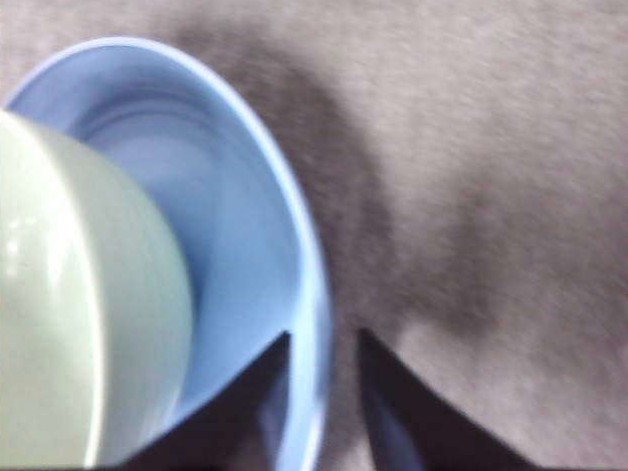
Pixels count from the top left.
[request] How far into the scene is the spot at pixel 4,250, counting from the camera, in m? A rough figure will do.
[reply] Approx. 0.21 m.
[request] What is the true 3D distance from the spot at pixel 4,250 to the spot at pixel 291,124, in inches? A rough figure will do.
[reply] Approx. 6 in.
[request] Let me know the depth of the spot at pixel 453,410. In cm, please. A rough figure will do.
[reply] Approx. 8 cm.
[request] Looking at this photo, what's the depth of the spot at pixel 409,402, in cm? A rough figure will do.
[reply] Approx. 8 cm.
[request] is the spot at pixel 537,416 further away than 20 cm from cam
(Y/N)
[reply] N.
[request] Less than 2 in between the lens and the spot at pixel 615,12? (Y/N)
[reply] N.
